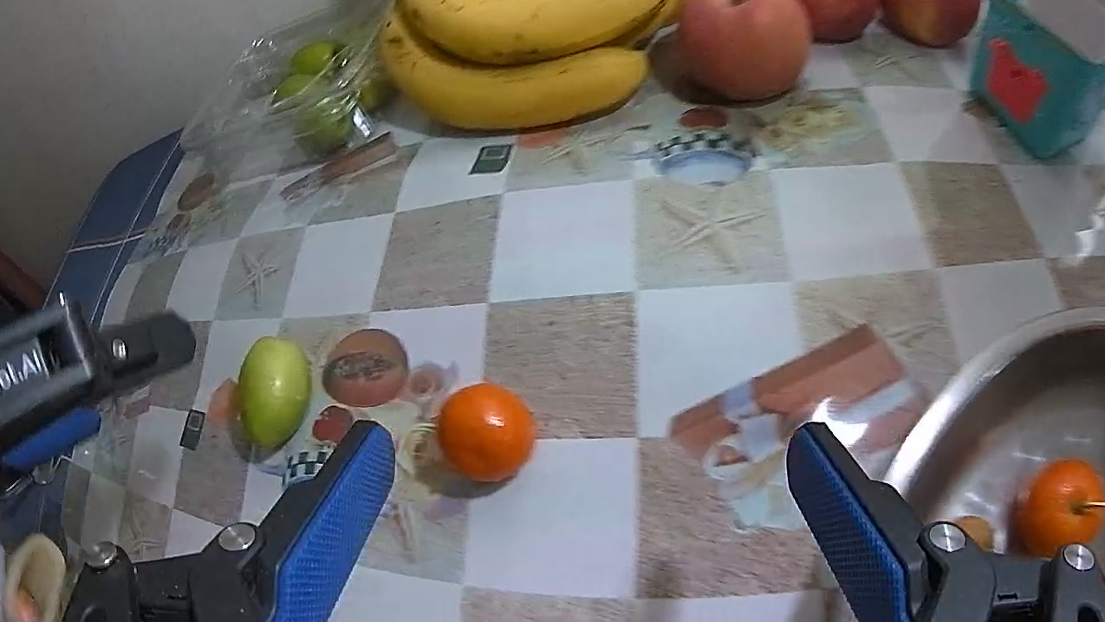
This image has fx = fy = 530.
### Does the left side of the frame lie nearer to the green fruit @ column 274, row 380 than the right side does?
Yes

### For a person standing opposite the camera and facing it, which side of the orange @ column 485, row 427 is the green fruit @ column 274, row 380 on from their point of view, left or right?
Right

